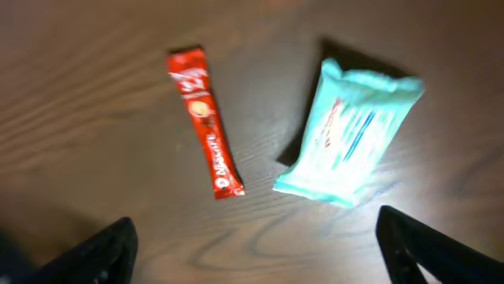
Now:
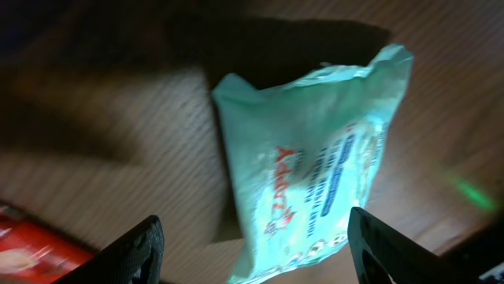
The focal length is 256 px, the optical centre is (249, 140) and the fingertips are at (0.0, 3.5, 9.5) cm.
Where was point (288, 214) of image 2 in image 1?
[327, 143]
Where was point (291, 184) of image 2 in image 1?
[336, 122]
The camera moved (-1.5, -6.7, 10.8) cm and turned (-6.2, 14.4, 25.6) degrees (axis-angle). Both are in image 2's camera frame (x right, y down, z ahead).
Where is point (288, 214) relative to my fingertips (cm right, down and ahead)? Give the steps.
Same point in image 1: (327, 143)
Lens distortion: small
With the camera's turn undone = (327, 143) rotated by (6.2, -14.4, -25.6) degrees = (251, 97)
Disparity in y = 97 - 214 = -117 px
Pixels from centre = 97 - 140 = -43 px
Depth = (focal length * move down - pixels from centre * move ahead) / disparity = (256 * (-6.7) - (-43) * 10.8) / (-117) = (-1715.2 - (-464.4)) / (-117) = -1250.8 / (-117) = 10.7 cm
Right of the camera = (x - centre x) * depth / focal length = (288 - 249) * 10.7 / 256 = 1.6 cm
Down from the camera = (y - centre y) * depth / focal length = (214 - 140) * 10.7 / 256 = 3.1 cm
Offset = (right, down, depth) - fingertips = (1.6, 3.1, 10.7) - (0.0, 3.5, 9.5) = (1.6, -0.4, 1.2) cm
Would the fingertips close on that exact spot? maybe
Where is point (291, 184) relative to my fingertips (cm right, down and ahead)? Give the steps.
Same point in image 1: (336, 122)
Lens distortion: small
With the camera's turn undone = (336, 122) rotated by (6.2, -14.4, -25.6) degrees = (250, 75)
Disparity in y = 75 - 184 = -109 px
Pixels from centre = 75 - 140 = -65 px
Depth = (focal length * move down - pixels from centre * move ahead) / disparity = (256 * (-6.7) - (-65) * 10.8) / (-109) = (-1715.2 - (-702)) / (-109) = -1013.2 / (-109) = 9.3 cm
Right of the camera = (x - centre x) * depth / focal length = (291 - 249) * 9.3 / 256 = 1.5 cm
Down from the camera = (y - centre y) * depth / focal length = (184 - 140) * 9.3 / 256 = 1.6 cm
Offset = (right, down, depth) - fingertips = (1.5, 1.6, 9.3) - (0.0, 3.5, 9.5) = (1.5, -1.9, -0.2) cm
Would the fingertips close on that exact spot? maybe
